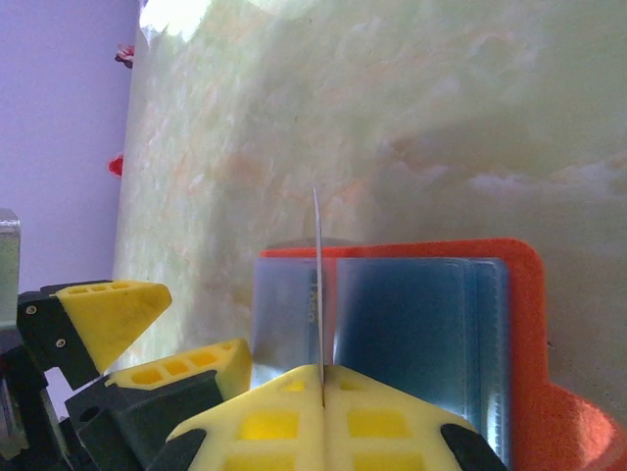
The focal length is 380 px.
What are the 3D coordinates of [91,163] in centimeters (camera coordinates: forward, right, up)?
(58.7, -34.9, 11.3)

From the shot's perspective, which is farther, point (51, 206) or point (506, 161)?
point (51, 206)

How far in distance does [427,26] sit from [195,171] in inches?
8.45

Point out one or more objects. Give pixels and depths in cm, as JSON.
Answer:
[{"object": "flat orange-red squarish card holder", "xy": [421, 314], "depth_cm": 10.2}]

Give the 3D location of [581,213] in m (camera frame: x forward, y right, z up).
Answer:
(0.089, 0.063, 0.005)

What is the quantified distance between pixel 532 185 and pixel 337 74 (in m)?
0.100

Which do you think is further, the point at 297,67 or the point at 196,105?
the point at 196,105

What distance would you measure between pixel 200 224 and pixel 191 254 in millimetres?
27

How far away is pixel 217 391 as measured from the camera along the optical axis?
15.0cm

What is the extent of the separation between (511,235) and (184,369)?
0.129 metres

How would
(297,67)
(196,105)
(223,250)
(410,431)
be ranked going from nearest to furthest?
(410,431) < (297,67) < (223,250) < (196,105)

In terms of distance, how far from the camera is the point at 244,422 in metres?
0.070

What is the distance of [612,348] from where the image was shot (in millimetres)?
82

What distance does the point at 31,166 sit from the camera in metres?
0.542

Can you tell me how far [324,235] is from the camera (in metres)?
0.164

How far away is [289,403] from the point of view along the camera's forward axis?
7.3 cm

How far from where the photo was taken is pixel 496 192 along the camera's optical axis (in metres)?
0.106

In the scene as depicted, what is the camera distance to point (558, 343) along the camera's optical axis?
0.091 metres
